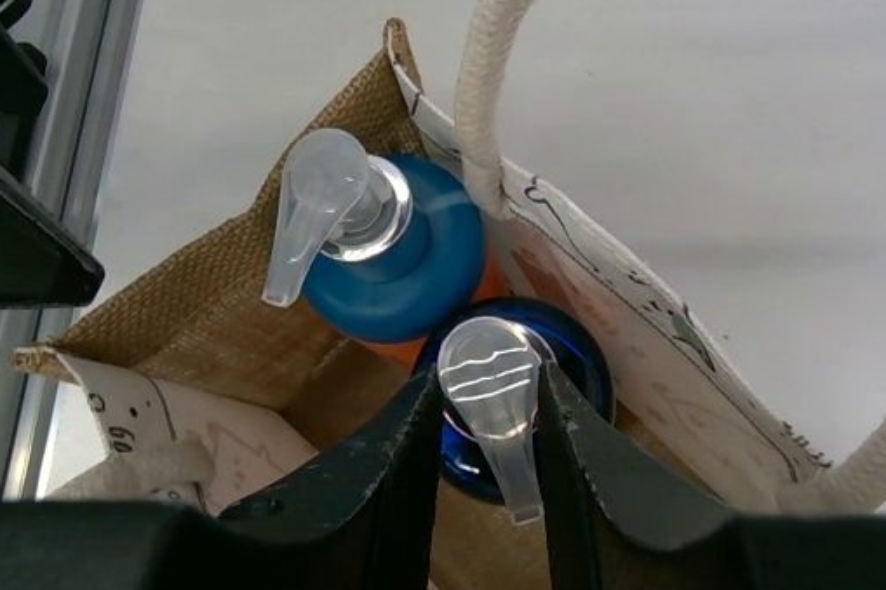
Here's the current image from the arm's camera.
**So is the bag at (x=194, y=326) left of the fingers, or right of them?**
left

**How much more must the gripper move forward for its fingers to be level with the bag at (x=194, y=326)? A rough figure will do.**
0.04 m

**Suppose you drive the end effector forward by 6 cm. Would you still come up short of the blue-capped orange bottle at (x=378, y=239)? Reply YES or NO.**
NO

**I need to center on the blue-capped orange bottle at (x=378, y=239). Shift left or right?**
left

